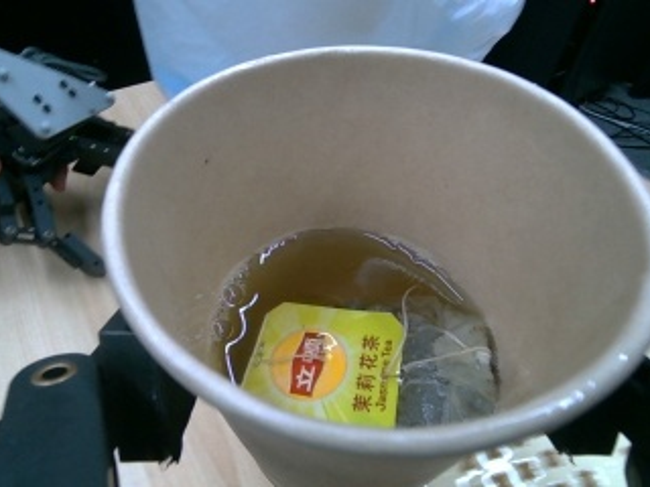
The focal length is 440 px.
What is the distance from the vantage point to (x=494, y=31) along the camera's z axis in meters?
0.27

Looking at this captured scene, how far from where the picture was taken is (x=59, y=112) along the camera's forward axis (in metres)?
0.28

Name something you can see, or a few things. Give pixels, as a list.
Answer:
- tan paper cup [391,183]
- yellow tea bag tag [323,366]

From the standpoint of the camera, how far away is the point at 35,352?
282 mm

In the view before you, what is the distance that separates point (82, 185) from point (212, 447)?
27.2 cm

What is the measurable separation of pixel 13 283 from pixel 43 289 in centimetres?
2.5

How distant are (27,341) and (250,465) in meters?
0.17

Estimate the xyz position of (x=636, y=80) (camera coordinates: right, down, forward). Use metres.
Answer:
(1.351, -0.710, 1.938)

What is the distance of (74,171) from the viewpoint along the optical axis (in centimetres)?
36.8

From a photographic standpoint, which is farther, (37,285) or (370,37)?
(37,285)

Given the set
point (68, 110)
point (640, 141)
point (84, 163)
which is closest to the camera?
point (68, 110)

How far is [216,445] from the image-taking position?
0.25 m

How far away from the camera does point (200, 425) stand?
258mm

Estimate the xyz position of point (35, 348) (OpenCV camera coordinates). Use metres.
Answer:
(-0.191, 0.069, 0.285)

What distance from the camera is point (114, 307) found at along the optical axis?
31.0cm

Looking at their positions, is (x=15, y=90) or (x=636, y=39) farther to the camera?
(x=636, y=39)

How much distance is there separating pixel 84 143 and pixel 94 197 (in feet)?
0.24

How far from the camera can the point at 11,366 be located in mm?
275
